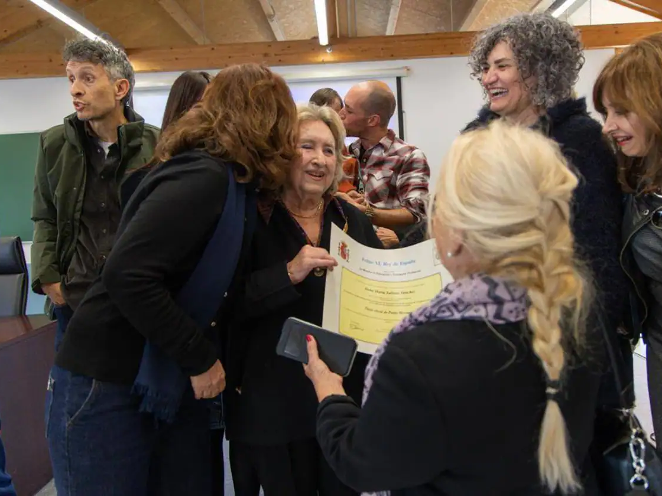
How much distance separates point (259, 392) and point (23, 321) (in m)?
2.31

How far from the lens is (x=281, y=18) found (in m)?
6.97

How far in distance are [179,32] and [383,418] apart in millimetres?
7878

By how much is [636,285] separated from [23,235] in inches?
260

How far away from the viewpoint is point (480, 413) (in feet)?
2.43

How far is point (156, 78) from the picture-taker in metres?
6.30

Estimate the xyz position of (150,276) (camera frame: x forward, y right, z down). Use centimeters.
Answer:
(107, -37, 6)

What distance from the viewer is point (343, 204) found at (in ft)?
5.15

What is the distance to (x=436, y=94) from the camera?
6.18 metres

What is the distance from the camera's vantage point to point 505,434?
764mm

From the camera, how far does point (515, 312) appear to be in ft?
2.48

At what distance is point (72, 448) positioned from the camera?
1202mm

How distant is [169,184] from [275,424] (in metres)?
0.65

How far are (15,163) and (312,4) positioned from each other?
4.16 m

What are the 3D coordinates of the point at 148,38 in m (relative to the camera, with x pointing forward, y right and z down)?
(7.10, -2.51, -2.88)

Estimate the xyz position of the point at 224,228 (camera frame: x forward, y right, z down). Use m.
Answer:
(1.16, -0.24, -0.04)

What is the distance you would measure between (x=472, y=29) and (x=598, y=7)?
1582 mm

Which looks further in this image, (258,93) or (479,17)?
(479,17)

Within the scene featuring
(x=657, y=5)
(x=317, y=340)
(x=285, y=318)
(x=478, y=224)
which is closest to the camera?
(x=478, y=224)

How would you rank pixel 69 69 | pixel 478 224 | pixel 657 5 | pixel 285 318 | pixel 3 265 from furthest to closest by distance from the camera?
pixel 657 5
pixel 3 265
pixel 69 69
pixel 285 318
pixel 478 224

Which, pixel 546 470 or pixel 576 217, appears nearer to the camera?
pixel 546 470

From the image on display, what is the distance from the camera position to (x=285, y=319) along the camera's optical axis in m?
1.36

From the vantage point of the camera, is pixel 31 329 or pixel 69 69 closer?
pixel 69 69
